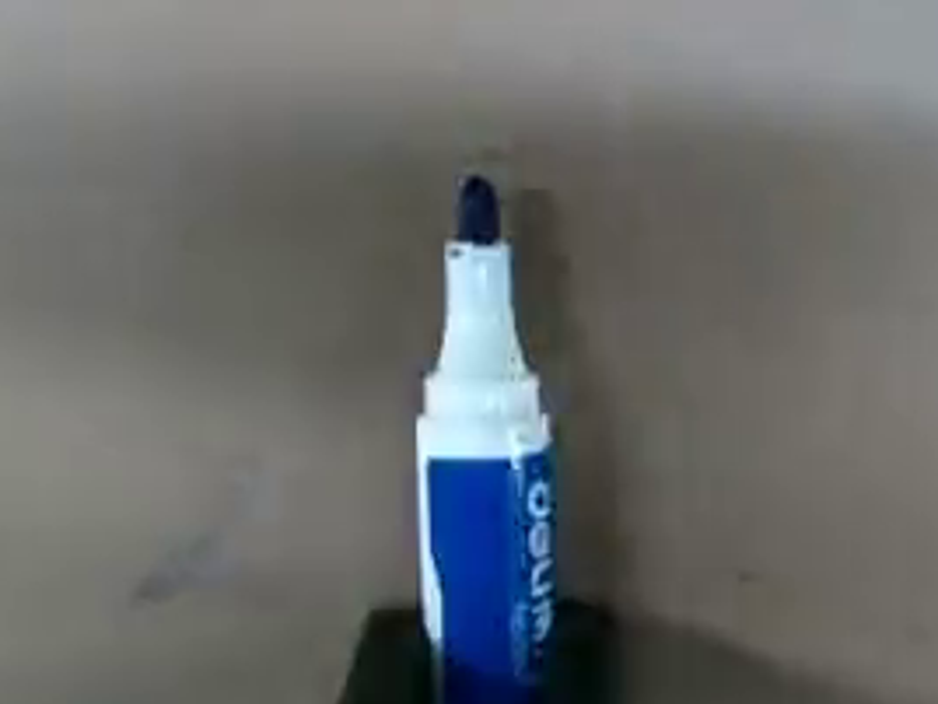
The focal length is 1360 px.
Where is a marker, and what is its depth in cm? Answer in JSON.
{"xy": [481, 436], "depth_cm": 13.7}
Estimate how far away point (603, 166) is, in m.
0.155
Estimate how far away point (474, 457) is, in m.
0.137
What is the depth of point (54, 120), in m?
0.166
